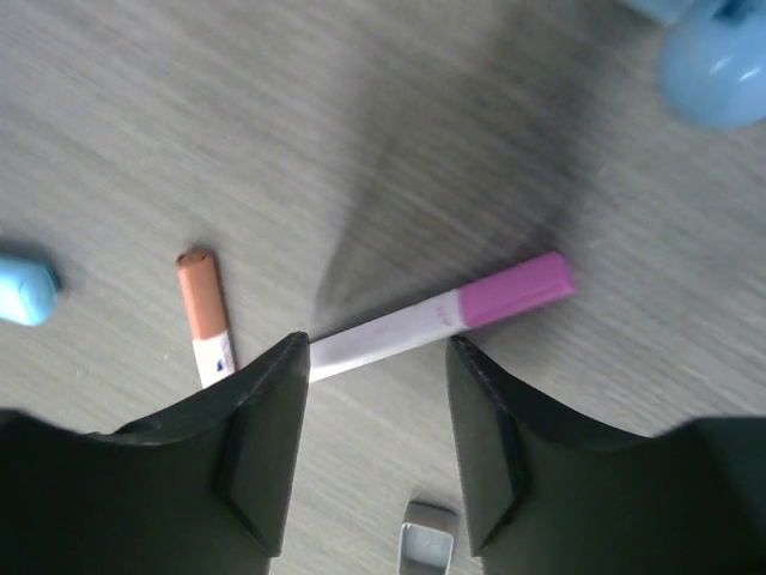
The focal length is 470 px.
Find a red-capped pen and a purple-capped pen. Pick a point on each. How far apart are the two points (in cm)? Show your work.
Red-capped pen: at (206, 312), depth: about 16.3 cm
Purple-capped pen: at (431, 316), depth: about 14.5 cm
Difference in the image plane: about 7.7 cm
Depth difference = 16.3 - 14.5 = 1.8 cm
Straight-line distance = sqrt(difference in the image plane^2 + depth difference^2) = sqrt(7.7^2 + 1.8^2) = 7.9 cm
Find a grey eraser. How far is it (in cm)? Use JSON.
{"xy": [427, 540], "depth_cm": 20.9}
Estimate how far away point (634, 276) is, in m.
0.12
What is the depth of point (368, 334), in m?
0.15
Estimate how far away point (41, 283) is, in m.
0.18
